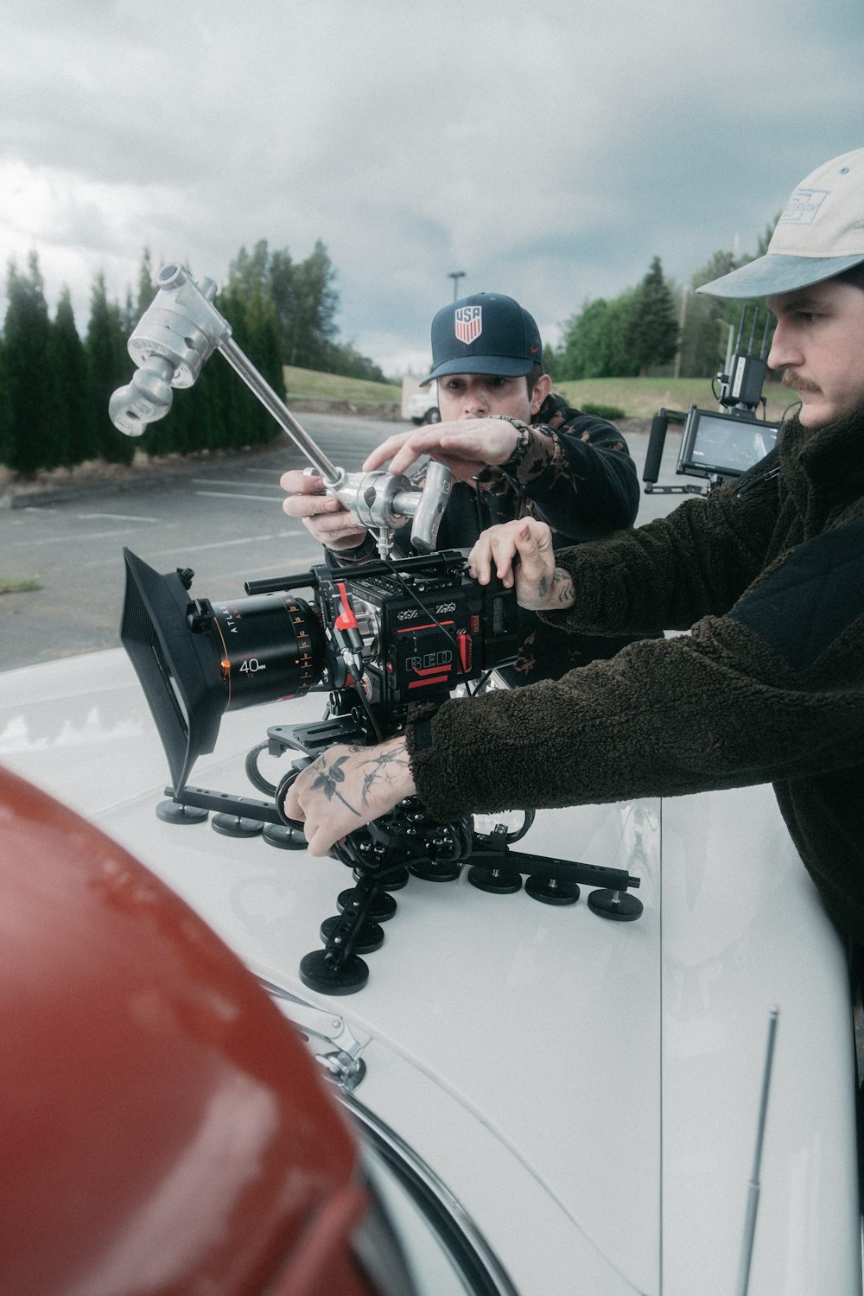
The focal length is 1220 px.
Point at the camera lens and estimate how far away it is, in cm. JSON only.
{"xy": [267, 648], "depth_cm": 117.4}
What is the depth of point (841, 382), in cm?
114.0
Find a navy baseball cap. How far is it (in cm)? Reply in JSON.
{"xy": [485, 339], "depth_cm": 190.0}
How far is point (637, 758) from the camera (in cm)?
104.9
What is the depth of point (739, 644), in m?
1.045
